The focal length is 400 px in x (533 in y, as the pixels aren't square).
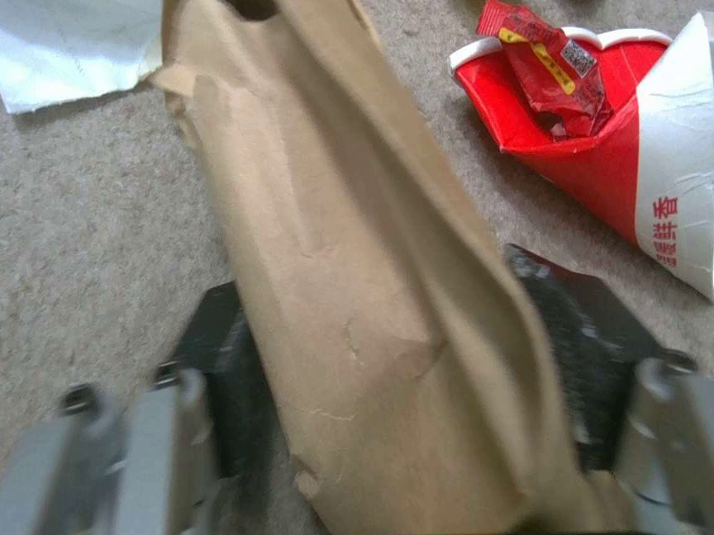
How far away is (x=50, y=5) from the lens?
15.4 cm

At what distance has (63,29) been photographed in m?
0.15

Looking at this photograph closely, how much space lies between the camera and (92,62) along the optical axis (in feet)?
0.51

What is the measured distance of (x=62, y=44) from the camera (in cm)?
15.5

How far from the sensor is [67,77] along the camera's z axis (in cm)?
15.2
